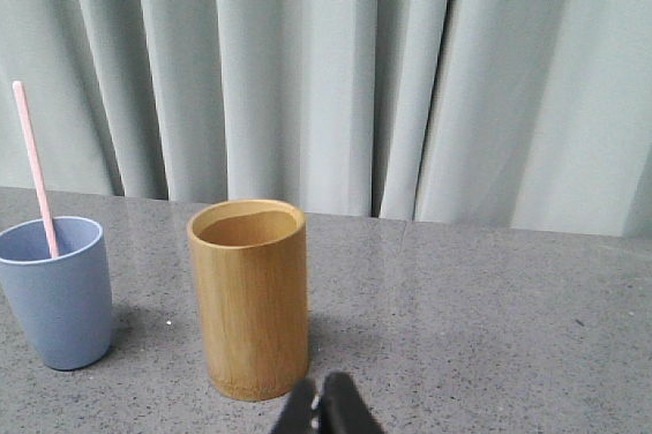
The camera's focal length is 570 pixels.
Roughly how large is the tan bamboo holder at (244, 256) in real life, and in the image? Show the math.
Actual size ≈ 14.6 cm
Edge pixels: (245, 200), (250, 399)
Size in the image = √((250 − 245)² + (399 − 200)²) = 199 px
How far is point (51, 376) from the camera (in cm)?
44.5
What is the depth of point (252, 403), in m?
0.42
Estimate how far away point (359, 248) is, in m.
0.63
